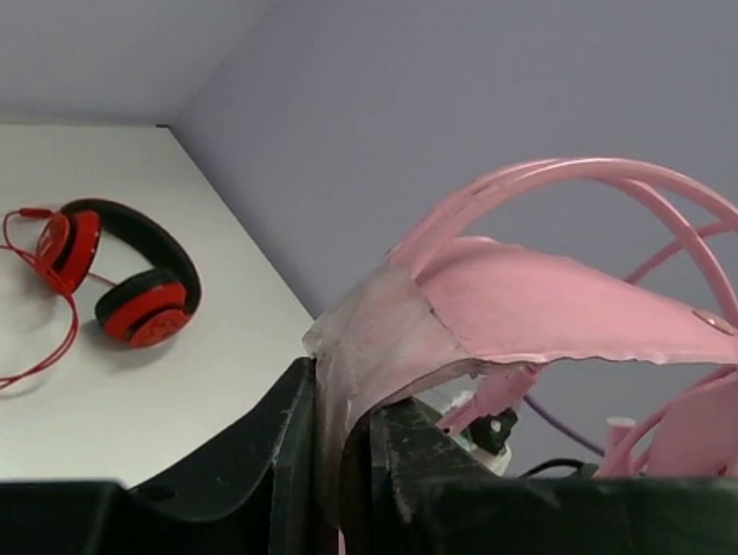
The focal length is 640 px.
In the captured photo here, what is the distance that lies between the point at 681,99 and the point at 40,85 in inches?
28.54

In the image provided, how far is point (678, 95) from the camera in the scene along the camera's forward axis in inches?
28.11

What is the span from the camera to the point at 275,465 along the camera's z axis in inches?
3.30

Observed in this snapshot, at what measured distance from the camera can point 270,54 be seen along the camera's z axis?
917mm

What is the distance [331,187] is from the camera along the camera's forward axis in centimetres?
92.1

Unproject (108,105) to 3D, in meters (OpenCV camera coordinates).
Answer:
(-0.346, -0.228, 0.857)

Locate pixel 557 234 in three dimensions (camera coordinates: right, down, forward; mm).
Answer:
(234, -52, 798)

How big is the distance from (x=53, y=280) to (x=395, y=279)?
21.05 inches

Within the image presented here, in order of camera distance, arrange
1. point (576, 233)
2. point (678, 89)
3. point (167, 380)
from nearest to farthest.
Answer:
1. point (167, 380)
2. point (678, 89)
3. point (576, 233)

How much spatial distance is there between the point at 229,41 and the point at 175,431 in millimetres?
565

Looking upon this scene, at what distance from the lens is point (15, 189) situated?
0.67 meters

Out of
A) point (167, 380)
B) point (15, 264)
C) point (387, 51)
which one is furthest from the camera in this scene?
point (387, 51)

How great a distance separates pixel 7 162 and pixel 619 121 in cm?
68.5

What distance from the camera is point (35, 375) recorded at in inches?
21.82

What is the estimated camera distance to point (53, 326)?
1.969 ft

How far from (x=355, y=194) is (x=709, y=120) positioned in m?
0.45

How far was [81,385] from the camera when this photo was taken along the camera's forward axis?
0.58 metres

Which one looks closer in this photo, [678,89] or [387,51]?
[678,89]

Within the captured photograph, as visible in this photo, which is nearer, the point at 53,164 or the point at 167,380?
the point at 167,380

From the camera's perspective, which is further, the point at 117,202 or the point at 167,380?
the point at 117,202

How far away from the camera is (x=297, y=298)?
94.6 centimetres

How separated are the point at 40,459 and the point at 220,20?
60.7 centimetres

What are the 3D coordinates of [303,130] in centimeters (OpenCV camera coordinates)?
(-9.3, -20.9, 92.0)
